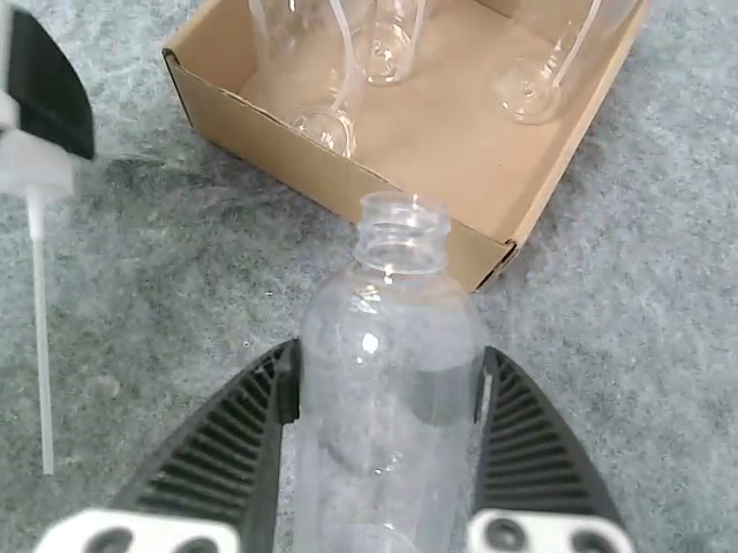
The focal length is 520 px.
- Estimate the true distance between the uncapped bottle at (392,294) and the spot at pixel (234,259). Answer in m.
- 0.123 m.
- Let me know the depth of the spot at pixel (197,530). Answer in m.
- 0.075 m.
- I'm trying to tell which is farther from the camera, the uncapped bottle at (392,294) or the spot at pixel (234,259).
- The spot at pixel (234,259).
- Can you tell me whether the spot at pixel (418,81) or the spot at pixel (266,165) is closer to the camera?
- The spot at pixel (266,165).
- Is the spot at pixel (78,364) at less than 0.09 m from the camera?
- No.
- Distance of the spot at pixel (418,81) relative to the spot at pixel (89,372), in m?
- 0.205 m.
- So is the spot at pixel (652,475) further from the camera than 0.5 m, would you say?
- No.
